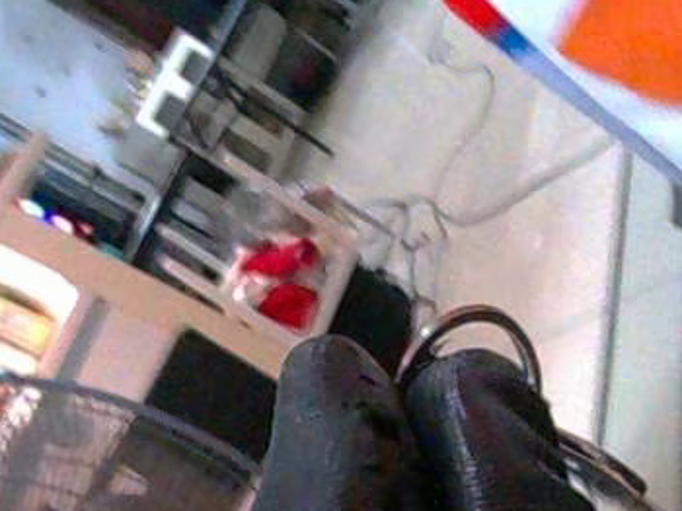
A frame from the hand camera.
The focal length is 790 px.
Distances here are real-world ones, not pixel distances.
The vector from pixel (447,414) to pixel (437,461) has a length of 0.006 meters.
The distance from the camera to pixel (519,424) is 0.076 meters.
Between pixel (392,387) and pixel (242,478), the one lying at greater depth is pixel (242,478).
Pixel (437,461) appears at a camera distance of 0.072 meters.
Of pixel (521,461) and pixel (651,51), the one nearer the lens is pixel (521,461).
